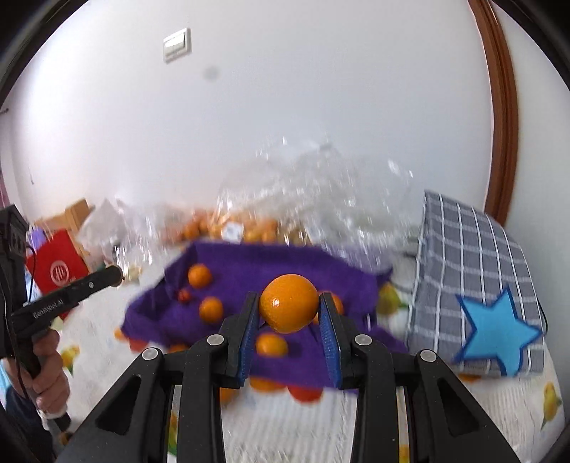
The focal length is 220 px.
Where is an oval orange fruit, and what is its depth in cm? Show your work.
Pixel: (289, 299)
Opposite edges: (266, 321), (312, 284)
Apparent size = sqrt((312 - 266)^2 + (321 - 284)^2) = 59 px
Physical size: about 3.1 cm
Depth = focal length * physical size / apparent size = 220 * 3.1 / 59 = 11.6 cm
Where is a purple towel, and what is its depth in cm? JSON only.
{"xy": [240, 269], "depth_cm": 37.7}
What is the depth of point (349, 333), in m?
0.085
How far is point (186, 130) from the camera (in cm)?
47.1
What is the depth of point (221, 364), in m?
0.069
